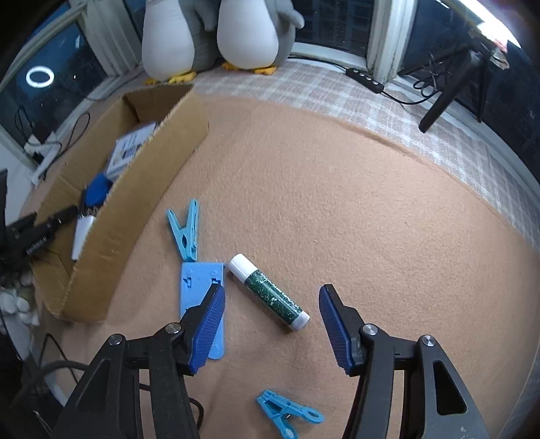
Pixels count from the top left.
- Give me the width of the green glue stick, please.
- 1.5cm
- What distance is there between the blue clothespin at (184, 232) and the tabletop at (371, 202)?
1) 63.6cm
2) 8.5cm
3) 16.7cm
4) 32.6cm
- 3
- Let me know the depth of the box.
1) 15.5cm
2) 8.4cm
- 1
